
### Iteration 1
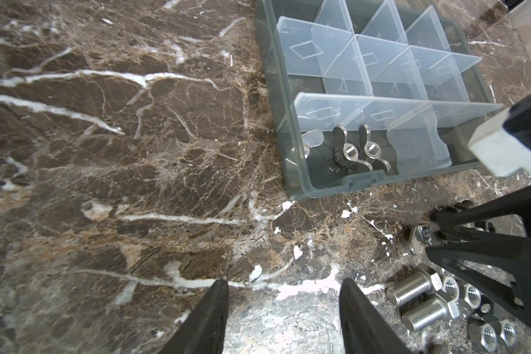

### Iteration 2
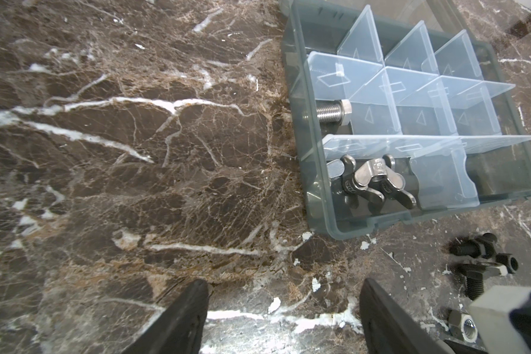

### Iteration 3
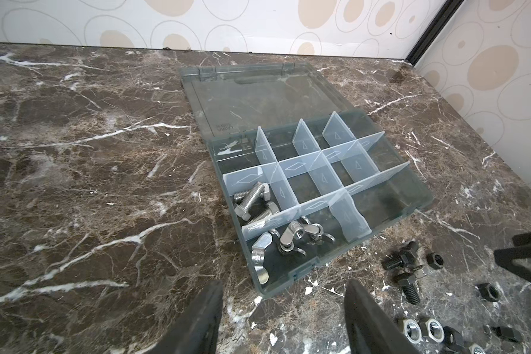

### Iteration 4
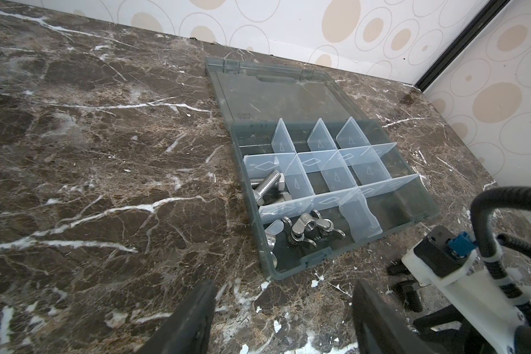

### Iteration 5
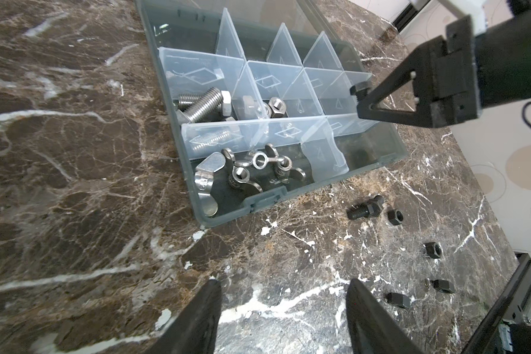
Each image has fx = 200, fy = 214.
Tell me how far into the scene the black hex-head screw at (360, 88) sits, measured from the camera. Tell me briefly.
The camera is 22.6cm from the black hex-head screw at (360, 88).

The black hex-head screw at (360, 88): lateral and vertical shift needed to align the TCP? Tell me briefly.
You'd go 8.9cm right and 6.9cm up.

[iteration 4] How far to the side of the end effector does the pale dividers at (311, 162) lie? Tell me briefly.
About 4.6cm right, I think.

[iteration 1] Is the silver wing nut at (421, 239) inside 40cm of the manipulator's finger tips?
yes

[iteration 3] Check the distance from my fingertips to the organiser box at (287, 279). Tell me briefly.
It measures 12.1cm.

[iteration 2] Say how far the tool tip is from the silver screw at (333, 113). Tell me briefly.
Distance is 15.7cm.

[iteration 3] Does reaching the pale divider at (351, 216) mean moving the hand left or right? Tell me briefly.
Right for the pale divider at (351, 216).

